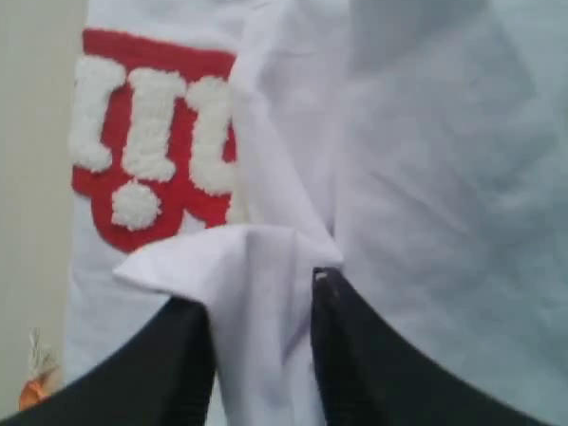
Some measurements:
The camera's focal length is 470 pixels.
> If the image is covered over from the bottom upward, is the fuzzy logo at (151,152) hidden before the orange tag at (37,388)?
No
> For someone looking through this camera's viewfinder, is the fuzzy logo at (151,152) on their right or left?
Left
> To have a horizontal scan of the image reach the fuzzy logo at (151,152) only after the orange tag at (37,388), should it begin at the left or right edge?
Left
> If the two vertical halves of the frame changed places, would the part of the T-shirt at (435,160) be found to the left of the centre line?
Yes
> Gust hitting the orange tag at (37,388) on its outward-facing side: would it move left or right in the photo?
Right
> Which half of the picture would contain the part of the T-shirt at (435,160), right or left, after a flip that keeps the top and bottom edges where they are?
Left
